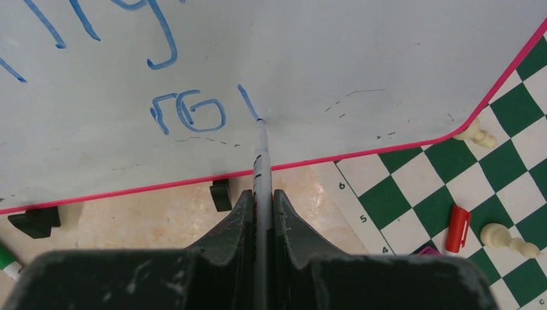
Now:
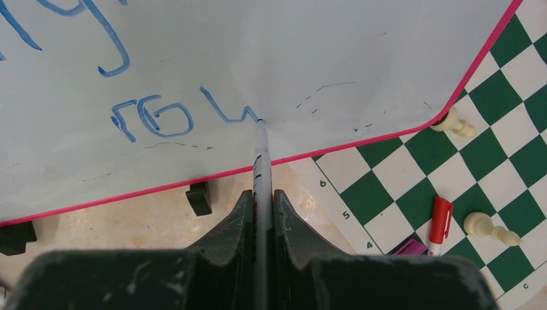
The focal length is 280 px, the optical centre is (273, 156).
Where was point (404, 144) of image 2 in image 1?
[423, 151]
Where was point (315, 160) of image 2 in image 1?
[336, 163]
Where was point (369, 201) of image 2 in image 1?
[387, 206]
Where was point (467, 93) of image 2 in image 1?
[489, 105]
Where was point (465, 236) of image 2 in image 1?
[481, 247]
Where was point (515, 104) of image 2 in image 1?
[537, 117]
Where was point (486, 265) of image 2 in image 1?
[501, 277]
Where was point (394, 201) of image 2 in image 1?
[411, 208]
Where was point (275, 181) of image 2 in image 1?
[294, 182]
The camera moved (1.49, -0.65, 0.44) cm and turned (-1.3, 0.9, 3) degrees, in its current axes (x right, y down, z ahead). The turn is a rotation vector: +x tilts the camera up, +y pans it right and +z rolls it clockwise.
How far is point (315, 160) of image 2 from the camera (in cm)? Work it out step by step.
Same point in image 1: (336, 163)
Lens distortion: small
With the camera's turn undone = (336, 163) rotated by (1.3, -0.9, -3) degrees = (331, 153)
Shift in x = 331 − 315 = 16 px
Pixels from centre = 331 − 273 = 58 px
Depth = (focal length × move right − pixels from centre × move ahead) / shift = (280 × 1.49 − 58 × 0.44) / 16 = (417.2 − 25.52) / 16 = 391.68 / 16 = 24.5 cm
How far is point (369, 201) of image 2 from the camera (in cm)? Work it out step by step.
Same point in image 1: (387, 206)
Lens distortion: small
With the camera's turn undone = (387, 206) rotated by (1.3, -0.9, -3) degrees = (384, 193)
Shift in x = 384 − 369 = 15 px
Pixels from centre = 384 − 273 = 111 px
Depth = (focal length × move right − pixels from centre × move ahead) / shift = (280 × 1.49 − 111 × 0.44) / 15 = (417.2 − 48.84) / 15 = 368.36 / 15 = 24.6 cm
